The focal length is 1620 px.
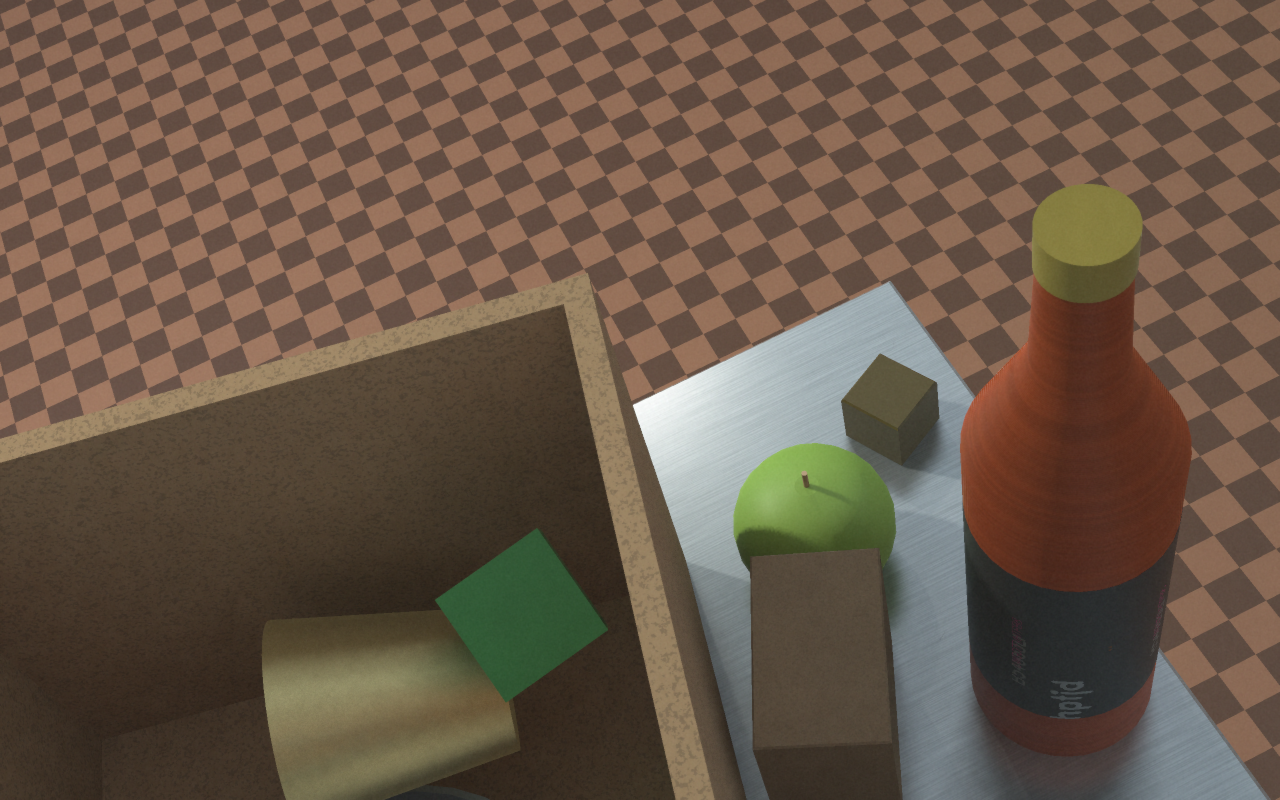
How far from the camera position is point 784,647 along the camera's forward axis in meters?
0.63

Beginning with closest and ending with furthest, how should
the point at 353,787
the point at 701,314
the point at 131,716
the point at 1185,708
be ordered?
the point at 353,787
the point at 1185,708
the point at 131,716
the point at 701,314

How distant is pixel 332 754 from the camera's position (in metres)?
0.62

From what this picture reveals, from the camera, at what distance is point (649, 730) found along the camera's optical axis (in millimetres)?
717

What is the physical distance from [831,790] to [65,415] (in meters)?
1.56

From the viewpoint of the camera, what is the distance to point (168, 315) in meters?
2.05

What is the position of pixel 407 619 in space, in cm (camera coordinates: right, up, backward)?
(-9.4, -8.8, -65.2)

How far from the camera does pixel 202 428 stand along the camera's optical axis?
595 millimetres

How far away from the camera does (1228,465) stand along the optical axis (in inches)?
65.29

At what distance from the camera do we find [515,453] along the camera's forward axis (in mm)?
648

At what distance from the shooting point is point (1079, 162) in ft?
6.29

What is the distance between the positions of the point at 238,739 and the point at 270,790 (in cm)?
3.2

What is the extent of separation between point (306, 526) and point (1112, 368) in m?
0.33

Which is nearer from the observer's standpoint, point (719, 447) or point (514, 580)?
point (514, 580)

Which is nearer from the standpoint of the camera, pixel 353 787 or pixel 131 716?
pixel 353 787

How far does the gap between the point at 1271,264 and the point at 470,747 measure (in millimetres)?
1408

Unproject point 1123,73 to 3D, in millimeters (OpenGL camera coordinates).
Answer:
(592, 400, -1982)

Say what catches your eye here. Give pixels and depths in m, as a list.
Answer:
- box (823,677): 0.623 m
- bottle (1072,494): 0.518 m
